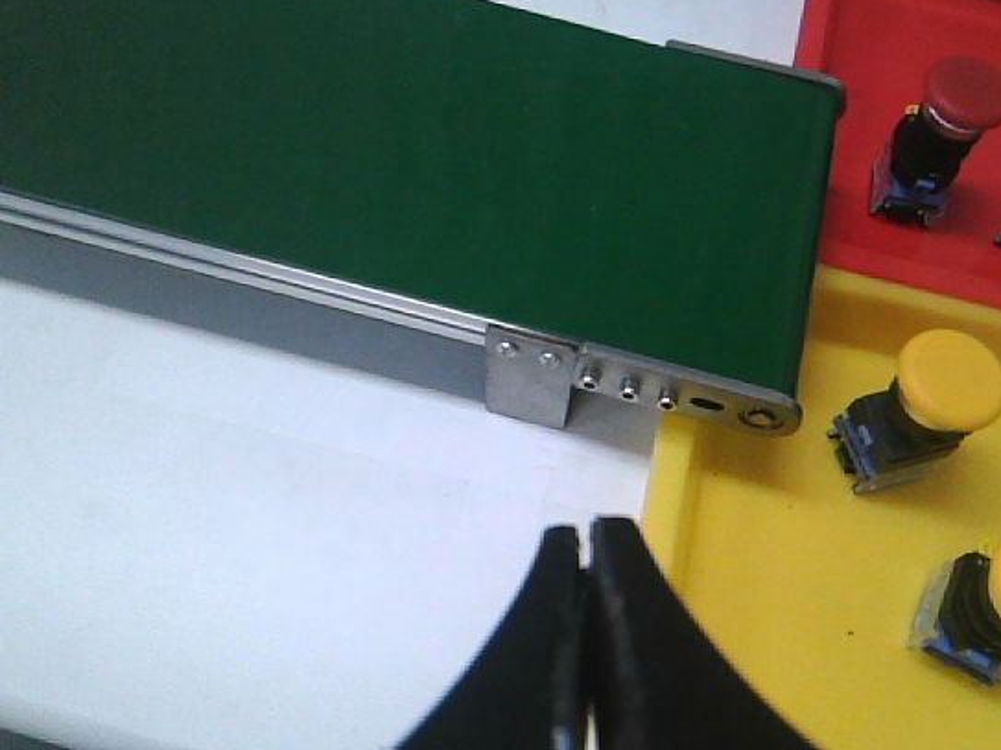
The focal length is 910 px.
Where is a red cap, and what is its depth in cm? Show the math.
Pixel: (968, 91)
Endpoints: (937, 61), (999, 122)
Size in the image = √((999 - 937)² + (122 - 61)²) = 87 px
Actual size ≈ 3.6 cm
Depth = focal length × actual size / size in the image = 910 × 3.6 / 87 = 37.7 cm
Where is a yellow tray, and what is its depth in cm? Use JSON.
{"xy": [800, 574], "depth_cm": 34.6}
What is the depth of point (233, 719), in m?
0.307
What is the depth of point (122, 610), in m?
0.321
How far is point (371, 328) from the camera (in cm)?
38.5
